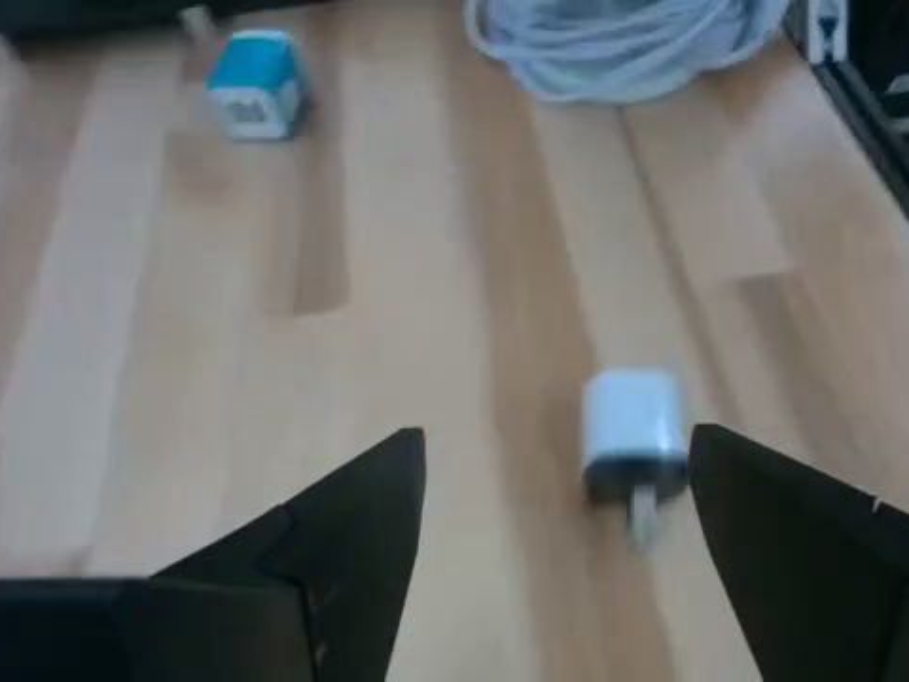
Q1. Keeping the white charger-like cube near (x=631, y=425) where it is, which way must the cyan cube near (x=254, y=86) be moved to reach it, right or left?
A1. Right.

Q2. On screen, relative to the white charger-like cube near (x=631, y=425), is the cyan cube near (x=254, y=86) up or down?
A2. Up.

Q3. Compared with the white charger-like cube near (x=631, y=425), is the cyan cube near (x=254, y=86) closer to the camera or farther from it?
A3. Farther.

